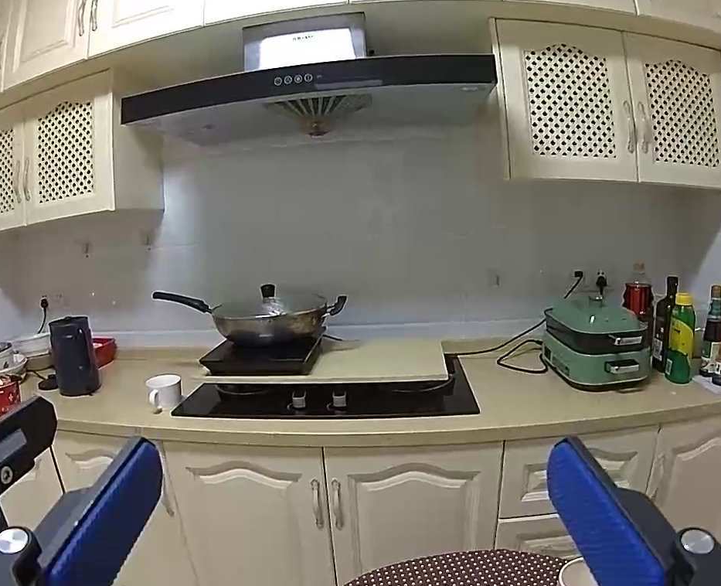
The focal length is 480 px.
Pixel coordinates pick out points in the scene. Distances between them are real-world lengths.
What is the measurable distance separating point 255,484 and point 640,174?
1.237 metres

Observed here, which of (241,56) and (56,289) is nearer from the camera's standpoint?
(241,56)

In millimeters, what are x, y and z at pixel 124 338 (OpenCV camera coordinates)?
(-878, 167, 1615)

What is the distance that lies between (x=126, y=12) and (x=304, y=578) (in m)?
1.568

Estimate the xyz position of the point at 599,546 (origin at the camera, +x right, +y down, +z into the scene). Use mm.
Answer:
(57, 59, 91)

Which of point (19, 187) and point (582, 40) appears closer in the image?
point (582, 40)

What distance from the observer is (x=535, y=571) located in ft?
1.977

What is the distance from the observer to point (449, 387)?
117.8cm

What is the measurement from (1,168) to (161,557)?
133.4cm

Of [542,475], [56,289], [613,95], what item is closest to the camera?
[542,475]

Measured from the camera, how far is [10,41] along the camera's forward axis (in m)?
1.038

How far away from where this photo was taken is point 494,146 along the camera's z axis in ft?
3.915

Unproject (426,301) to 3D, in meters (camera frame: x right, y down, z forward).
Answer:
(0.208, 0.027, 1.490)

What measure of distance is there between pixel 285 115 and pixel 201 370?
790mm

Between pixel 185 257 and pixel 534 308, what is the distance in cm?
115.8

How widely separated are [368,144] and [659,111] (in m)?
0.876

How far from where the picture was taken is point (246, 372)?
1.116m

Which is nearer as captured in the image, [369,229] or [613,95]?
[613,95]

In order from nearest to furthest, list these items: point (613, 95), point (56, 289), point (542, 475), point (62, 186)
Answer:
point (542, 475) → point (613, 95) → point (62, 186) → point (56, 289)

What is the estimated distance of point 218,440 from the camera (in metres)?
1.012

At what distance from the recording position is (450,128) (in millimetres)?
1395

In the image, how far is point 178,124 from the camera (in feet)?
3.728

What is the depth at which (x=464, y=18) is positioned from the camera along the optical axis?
1051 millimetres
